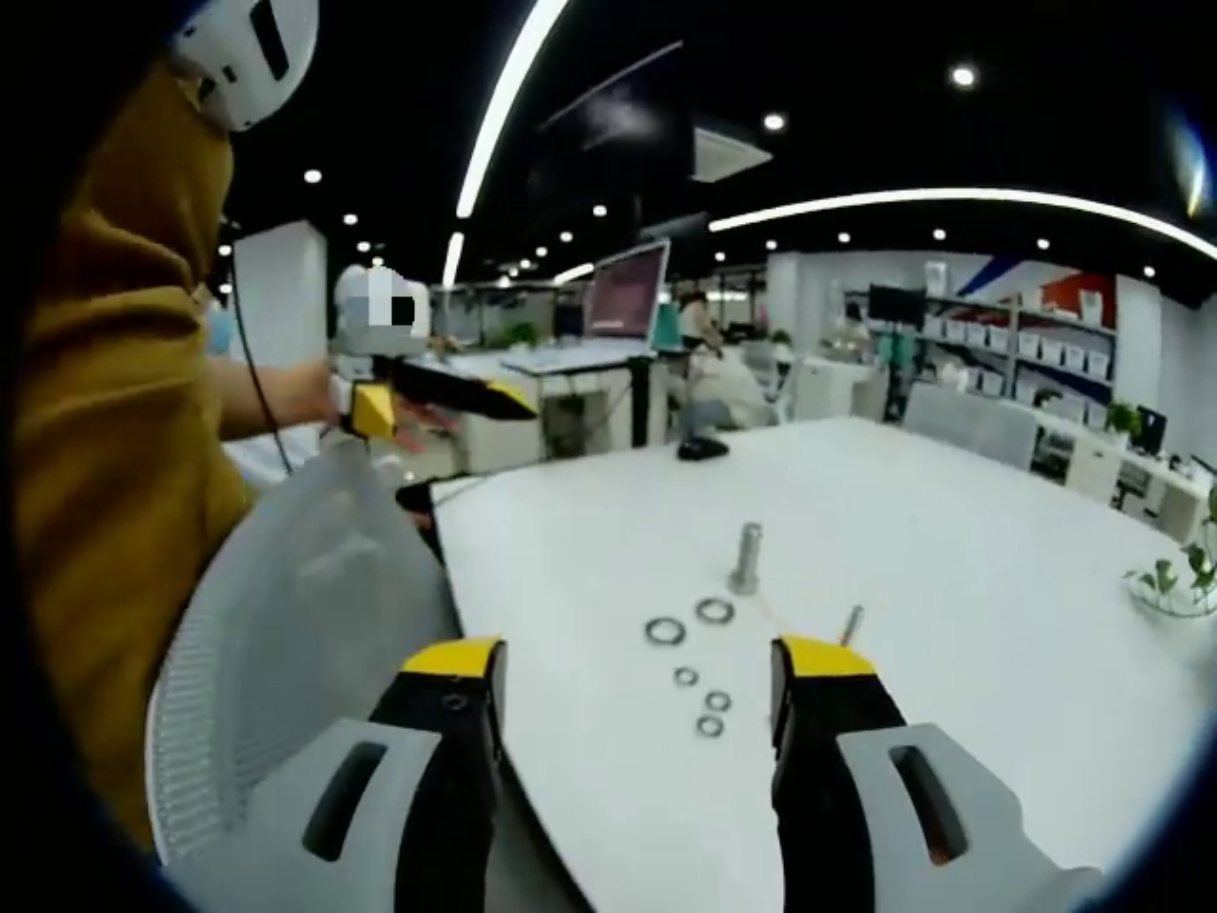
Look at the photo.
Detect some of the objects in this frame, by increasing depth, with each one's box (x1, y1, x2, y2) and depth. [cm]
- metal ring: [696, 715, 724, 738]; 22.2 cm
- metal ring: [705, 690, 732, 713]; 24.5 cm
- metal ring: [645, 616, 686, 647]; 32.0 cm
- metal ring: [694, 597, 734, 624]; 34.3 cm
- silver bolt: [728, 523, 763, 595]; 35.7 cm
- black computer mouse: [677, 437, 730, 462]; 71.0 cm
- computer monitor: [586, 240, 669, 340]; 95.7 cm

